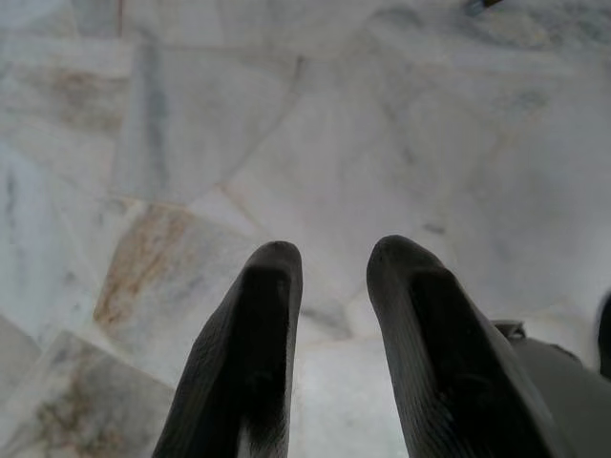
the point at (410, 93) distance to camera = 66.0 centimeters.
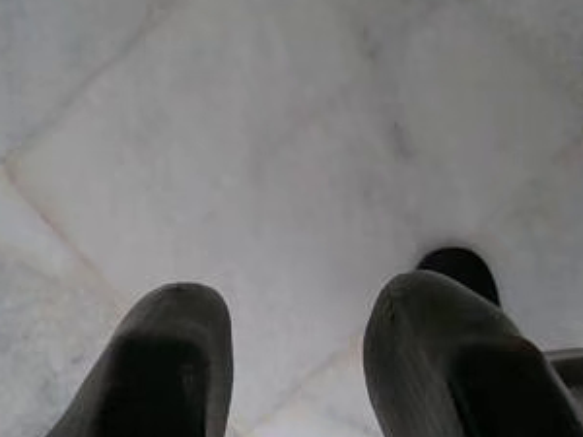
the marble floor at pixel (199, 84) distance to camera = 67.5 centimeters.
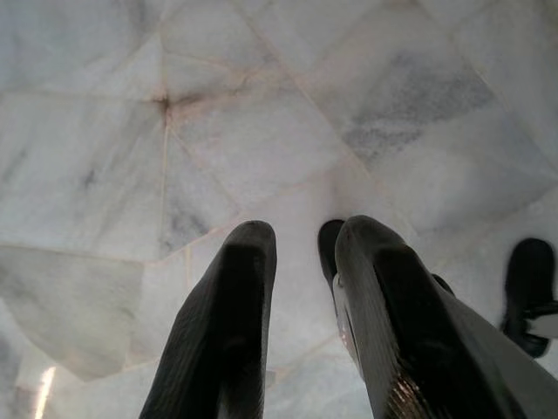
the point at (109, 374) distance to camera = 71.7 centimeters.
